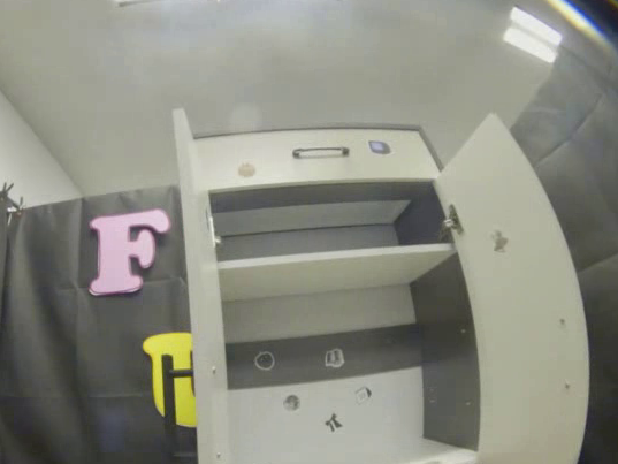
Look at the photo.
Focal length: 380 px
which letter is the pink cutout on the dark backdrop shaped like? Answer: F
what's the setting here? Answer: It's an indoor space with dark fabric hung up behind an open white cabinet.
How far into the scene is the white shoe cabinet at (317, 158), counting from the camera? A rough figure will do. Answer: Approx. 71 cm.
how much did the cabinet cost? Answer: can't tell from the photo
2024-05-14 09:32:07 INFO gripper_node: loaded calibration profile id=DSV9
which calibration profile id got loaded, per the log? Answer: profile DSV9
